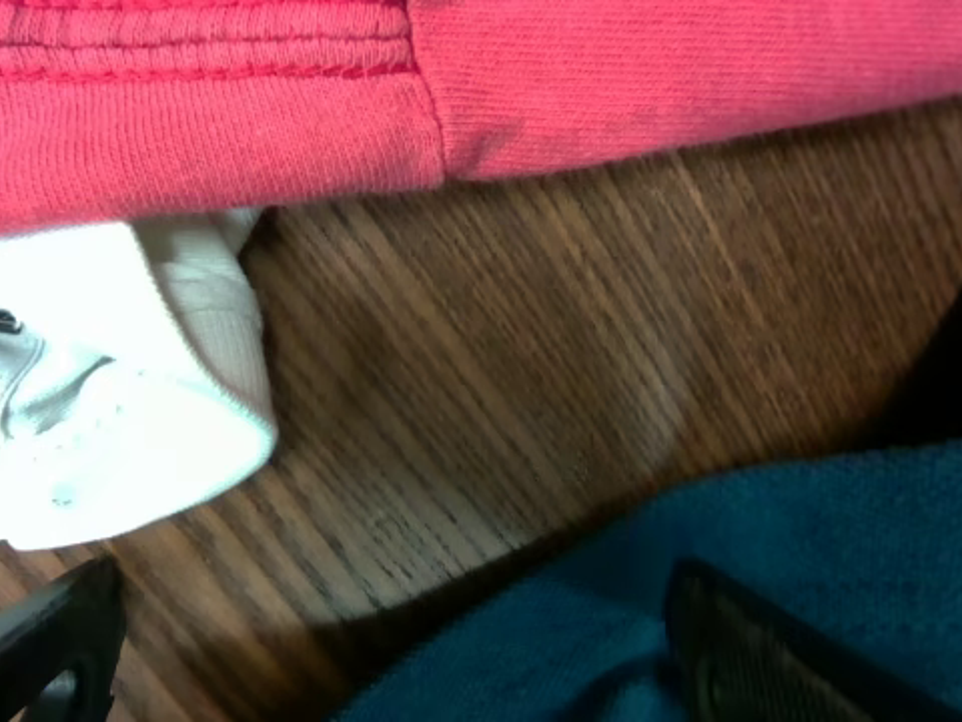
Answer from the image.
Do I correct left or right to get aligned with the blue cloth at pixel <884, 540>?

right

